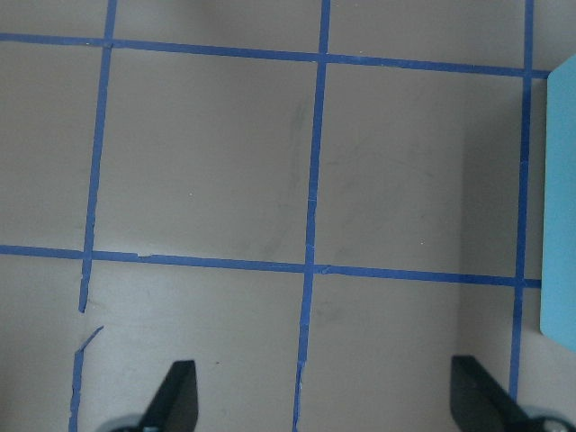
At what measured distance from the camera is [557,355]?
0.469m

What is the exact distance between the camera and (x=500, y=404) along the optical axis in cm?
11.2

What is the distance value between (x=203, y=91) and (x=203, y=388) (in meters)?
0.331

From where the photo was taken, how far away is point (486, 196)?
1.553ft

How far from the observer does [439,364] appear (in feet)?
1.533

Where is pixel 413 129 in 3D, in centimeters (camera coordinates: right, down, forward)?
(14.0, -9.8, 47.4)

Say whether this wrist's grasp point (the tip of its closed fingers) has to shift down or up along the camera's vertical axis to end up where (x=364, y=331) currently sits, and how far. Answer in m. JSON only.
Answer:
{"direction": "down", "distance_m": 0.071}

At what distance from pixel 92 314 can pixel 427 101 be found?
1.461ft

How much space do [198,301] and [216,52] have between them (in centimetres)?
28.1

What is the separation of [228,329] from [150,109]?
26.1cm

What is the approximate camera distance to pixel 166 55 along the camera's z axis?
47.2 cm

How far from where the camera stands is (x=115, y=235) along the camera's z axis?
466 millimetres

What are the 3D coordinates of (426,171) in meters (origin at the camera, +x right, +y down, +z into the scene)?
(0.154, -0.050, 0.473)

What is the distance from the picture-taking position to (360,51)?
476 mm

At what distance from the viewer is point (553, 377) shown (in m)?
0.469

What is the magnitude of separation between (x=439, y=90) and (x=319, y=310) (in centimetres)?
28.4

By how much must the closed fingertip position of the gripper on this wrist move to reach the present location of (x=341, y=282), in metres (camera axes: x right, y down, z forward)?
(0.046, 0.016, 0.308)

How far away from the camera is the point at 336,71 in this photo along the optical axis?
0.475 meters

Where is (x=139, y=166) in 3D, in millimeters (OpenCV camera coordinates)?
(-168, -55, 468)

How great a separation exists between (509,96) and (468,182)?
11.0 centimetres

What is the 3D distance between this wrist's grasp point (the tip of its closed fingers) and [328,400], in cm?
33.9

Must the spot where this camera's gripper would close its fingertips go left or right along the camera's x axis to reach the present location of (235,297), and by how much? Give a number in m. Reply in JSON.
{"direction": "left", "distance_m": 0.072}
